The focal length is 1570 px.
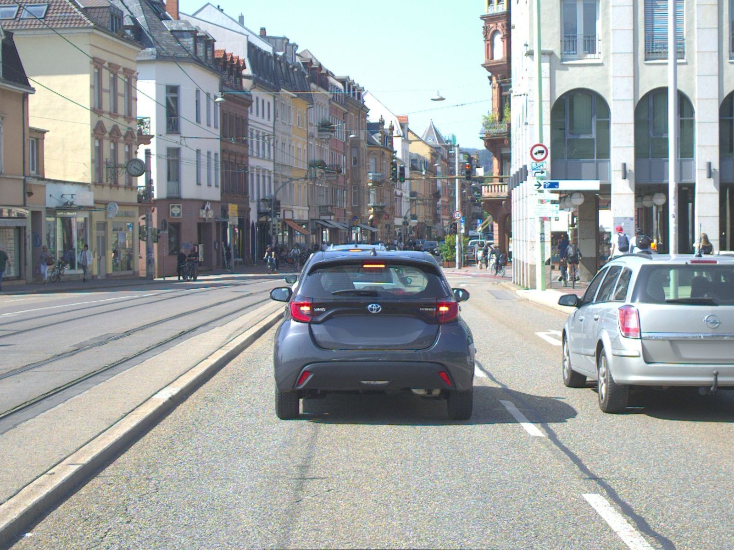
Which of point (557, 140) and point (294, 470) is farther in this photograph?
point (557, 140)

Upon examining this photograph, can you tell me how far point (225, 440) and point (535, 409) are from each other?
361 centimetres

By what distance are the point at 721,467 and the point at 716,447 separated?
3.74ft

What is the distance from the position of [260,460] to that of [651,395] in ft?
14.1

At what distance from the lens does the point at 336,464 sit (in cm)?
1097

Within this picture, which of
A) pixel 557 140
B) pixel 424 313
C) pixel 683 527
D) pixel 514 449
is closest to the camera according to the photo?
pixel 683 527

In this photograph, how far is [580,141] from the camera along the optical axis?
53842 mm

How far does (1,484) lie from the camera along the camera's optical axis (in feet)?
31.3

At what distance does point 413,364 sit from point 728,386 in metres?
2.64

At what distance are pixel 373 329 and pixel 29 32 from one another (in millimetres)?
65404

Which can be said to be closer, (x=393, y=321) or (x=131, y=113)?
(x=393, y=321)

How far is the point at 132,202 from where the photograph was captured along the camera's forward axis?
77813 mm

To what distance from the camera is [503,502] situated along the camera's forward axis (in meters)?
9.43

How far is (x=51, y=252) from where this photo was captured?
226ft

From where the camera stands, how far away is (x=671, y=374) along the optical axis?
13202 millimetres

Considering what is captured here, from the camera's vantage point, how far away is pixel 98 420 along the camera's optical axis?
43.0ft

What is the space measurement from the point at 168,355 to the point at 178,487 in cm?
1094

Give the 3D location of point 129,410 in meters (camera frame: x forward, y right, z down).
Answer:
(13.70, -2.07, 1.18)

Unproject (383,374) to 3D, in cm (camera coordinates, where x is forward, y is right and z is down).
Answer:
(1326, 14, 84)

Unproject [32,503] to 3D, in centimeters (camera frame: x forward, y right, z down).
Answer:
(872, -185, 126)

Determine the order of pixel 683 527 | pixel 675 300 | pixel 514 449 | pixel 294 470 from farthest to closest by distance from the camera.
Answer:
pixel 675 300
pixel 514 449
pixel 294 470
pixel 683 527

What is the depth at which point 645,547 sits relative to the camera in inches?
315

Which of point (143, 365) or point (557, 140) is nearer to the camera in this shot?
point (143, 365)
